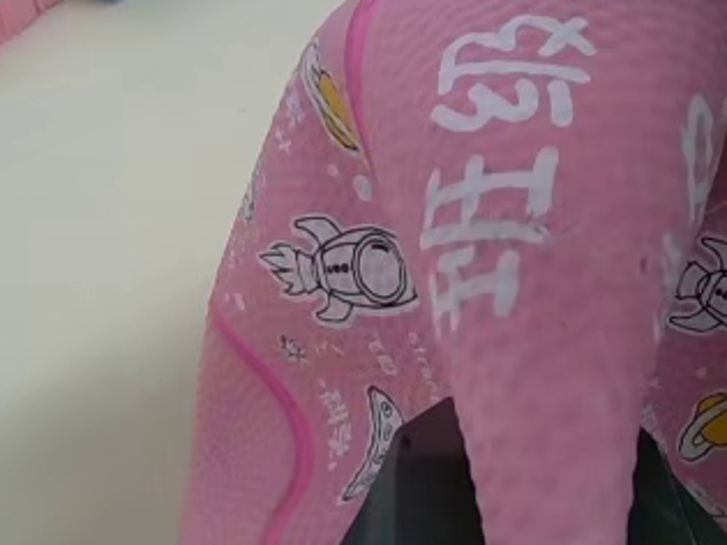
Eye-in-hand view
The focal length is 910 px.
### Work out how much farther point [358, 294] lies from the camera than point [582, 271] does.
Roughly 2.5 inches.

### Estimate how far from the lens point [677, 234] is.
Roughly 2.7 inches.

### Estimate the distance between the camera and point [531, 68].
Roughly 2.9 inches.

### i need the depth for point [425, 181]
Roughly 2.9 inches.

### How far back from the lens is point [266, 262]?
Roughly 5.2 inches.

### What's the depth to point [455, 312]?
Roughly 2.6 inches.

